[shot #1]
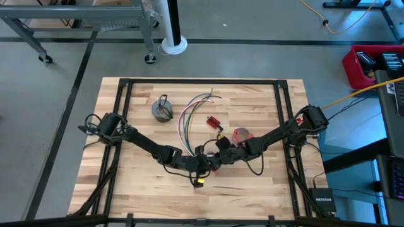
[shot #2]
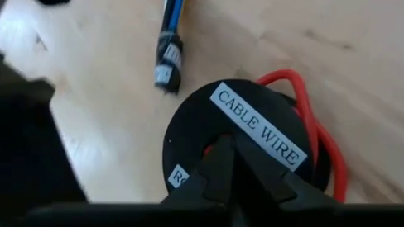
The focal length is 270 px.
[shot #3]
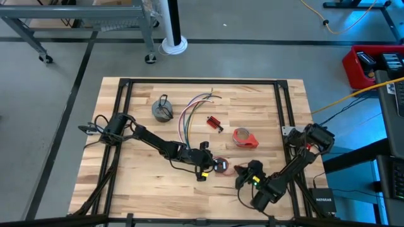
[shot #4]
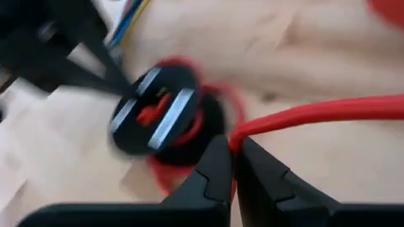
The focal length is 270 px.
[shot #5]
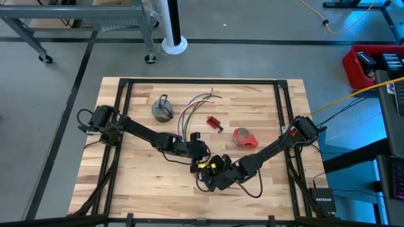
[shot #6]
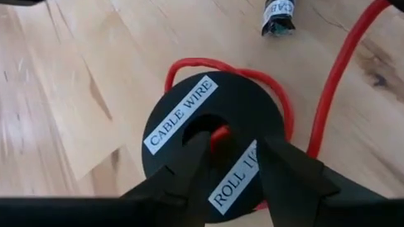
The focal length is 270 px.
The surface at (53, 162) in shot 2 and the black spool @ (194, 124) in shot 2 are 5 cm apart.
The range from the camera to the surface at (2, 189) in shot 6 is 21 cm.
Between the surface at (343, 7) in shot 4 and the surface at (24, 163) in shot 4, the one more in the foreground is the surface at (343, 7) in shot 4.
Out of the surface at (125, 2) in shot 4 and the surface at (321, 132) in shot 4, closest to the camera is the surface at (321, 132) in shot 4.
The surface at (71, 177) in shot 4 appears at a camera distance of 22 cm.
